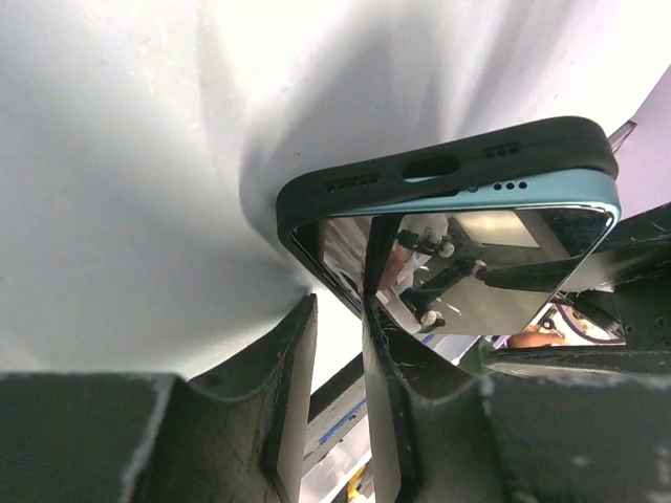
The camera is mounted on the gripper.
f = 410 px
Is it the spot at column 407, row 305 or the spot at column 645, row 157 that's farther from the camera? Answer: The spot at column 645, row 157
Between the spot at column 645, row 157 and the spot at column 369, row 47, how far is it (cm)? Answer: About 73.4 cm
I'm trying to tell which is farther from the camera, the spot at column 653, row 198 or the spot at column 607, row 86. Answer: The spot at column 653, row 198
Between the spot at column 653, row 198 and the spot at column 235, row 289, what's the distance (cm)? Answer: About 77.7 cm
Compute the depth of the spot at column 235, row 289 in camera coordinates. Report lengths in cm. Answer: About 11.0 cm
